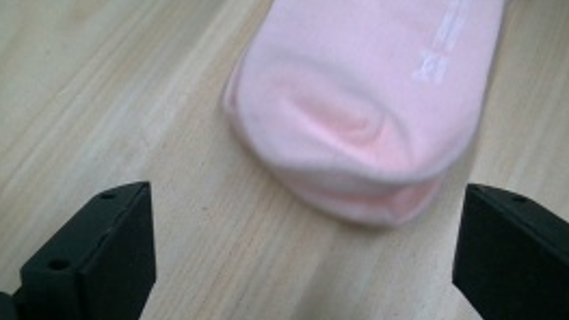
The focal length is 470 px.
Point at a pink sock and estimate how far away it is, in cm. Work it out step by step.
Pixel: (355, 87)
Edge pixels: (269, 14), (481, 102)
Apparent size = sqrt((481 - 269)**2 + (102 - 14)**2) = 230 px
Actual size ~ 8.0 cm
Distance = focal length * actual size / apparent size = 470 * 8.0 / 230 = 16.3 cm
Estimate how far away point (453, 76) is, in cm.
16.1
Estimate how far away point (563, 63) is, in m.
0.18
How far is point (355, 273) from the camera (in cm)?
14.5
